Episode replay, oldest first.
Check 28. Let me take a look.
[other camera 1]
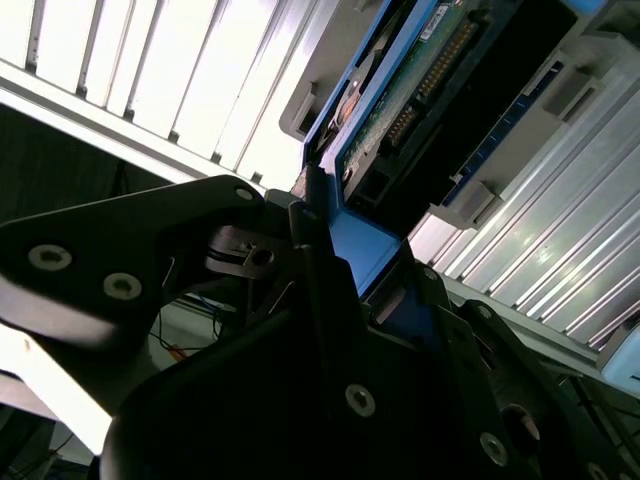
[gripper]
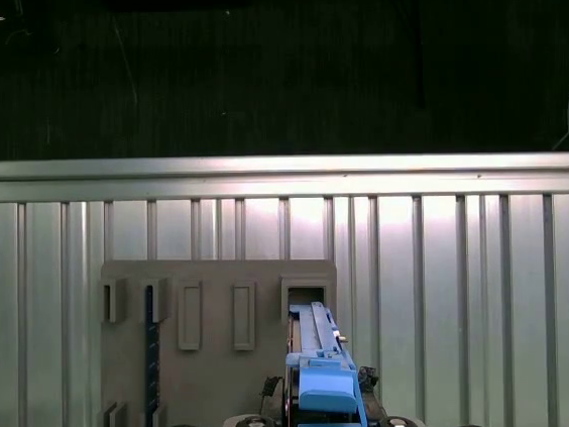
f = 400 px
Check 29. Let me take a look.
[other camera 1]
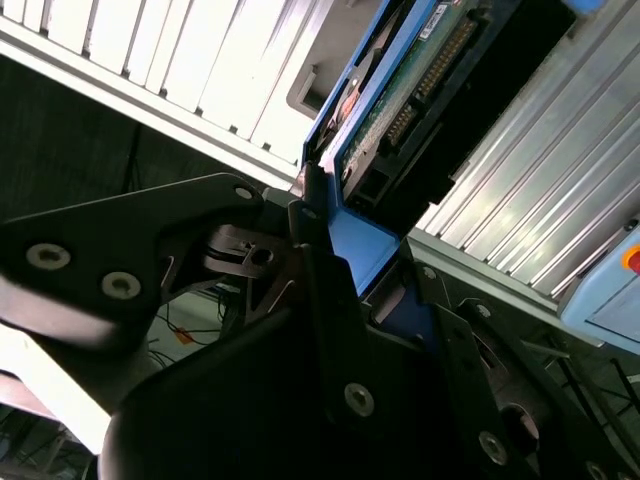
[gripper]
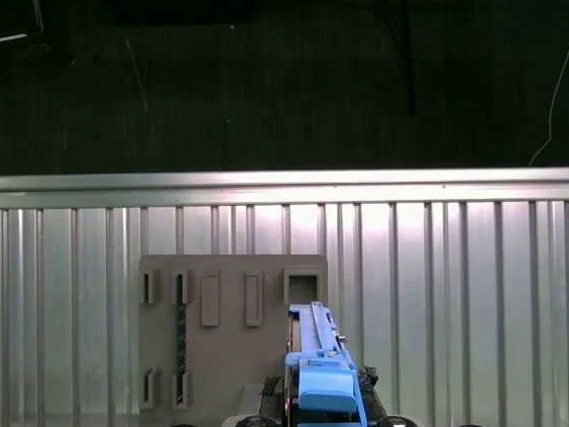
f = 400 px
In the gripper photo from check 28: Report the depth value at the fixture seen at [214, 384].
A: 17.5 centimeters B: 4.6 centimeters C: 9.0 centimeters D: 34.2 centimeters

D

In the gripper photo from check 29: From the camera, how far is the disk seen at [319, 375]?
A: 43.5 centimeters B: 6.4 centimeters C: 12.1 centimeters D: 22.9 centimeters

C

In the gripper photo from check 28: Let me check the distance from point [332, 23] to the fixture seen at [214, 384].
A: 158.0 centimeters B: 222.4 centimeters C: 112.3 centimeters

C

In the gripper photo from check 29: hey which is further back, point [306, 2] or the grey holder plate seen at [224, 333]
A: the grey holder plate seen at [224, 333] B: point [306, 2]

B

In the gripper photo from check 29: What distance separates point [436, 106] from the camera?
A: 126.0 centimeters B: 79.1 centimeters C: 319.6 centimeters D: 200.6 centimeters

A

